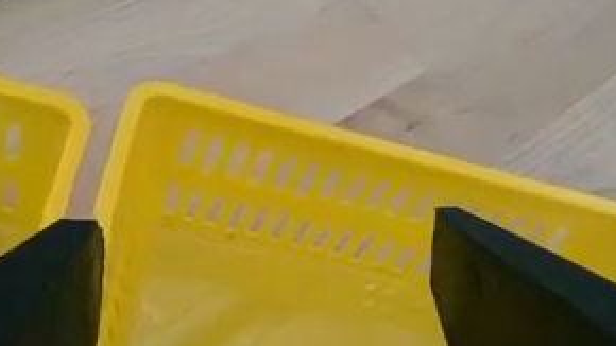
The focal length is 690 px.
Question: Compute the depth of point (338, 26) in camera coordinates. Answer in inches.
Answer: 11.6

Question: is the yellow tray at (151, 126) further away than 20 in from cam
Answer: No

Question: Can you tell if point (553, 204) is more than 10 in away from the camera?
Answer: No

